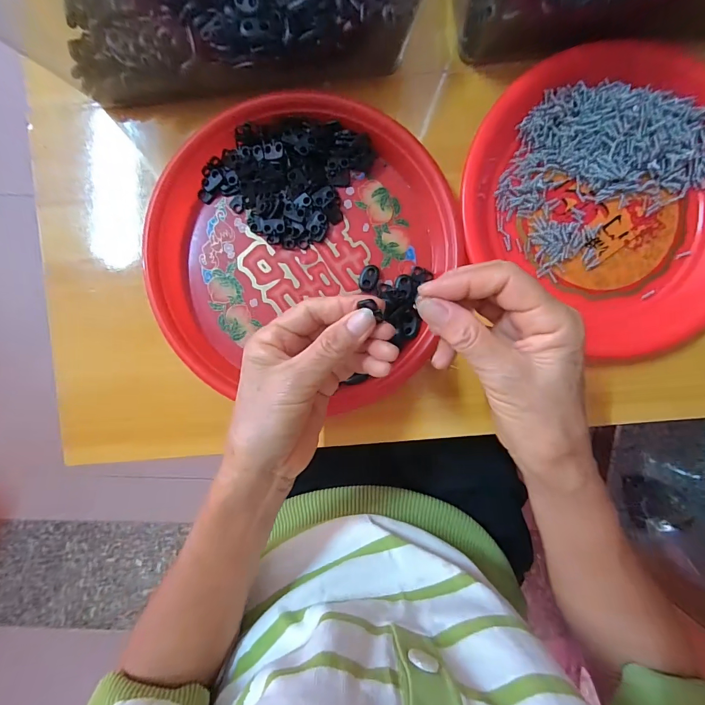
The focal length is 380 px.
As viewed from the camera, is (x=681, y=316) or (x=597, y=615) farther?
(x=681, y=316)

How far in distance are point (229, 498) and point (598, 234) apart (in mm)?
342

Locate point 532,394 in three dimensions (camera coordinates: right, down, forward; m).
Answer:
(0.094, 0.022, 0.198)

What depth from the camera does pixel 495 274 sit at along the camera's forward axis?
199 mm

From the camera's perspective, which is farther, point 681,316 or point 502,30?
point 681,316

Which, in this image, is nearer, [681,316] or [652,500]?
[681,316]

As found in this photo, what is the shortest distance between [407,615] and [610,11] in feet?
1.443

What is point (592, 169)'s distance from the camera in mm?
303

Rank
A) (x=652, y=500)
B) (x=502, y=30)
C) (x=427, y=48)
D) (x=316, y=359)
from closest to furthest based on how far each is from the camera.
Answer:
(x=316, y=359)
(x=502, y=30)
(x=427, y=48)
(x=652, y=500)

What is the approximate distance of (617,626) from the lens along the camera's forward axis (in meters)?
0.257

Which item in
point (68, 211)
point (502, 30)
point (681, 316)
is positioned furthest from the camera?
point (68, 211)

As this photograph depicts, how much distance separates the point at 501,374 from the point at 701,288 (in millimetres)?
237

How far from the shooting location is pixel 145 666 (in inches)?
10.27

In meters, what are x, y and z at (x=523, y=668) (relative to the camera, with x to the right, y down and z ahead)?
(0.097, 0.180, 0.214)

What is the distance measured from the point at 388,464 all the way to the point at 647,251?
311 millimetres

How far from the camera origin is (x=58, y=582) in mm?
873

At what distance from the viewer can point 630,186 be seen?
30.8 centimetres

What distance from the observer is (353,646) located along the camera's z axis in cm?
21.6

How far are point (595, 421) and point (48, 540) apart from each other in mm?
1115

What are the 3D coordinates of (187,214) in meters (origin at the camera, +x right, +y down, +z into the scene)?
(-0.136, -0.113, 0.313)

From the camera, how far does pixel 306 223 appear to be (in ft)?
1.010

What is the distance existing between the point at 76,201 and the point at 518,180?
0.397 m

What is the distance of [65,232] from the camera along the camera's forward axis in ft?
1.137
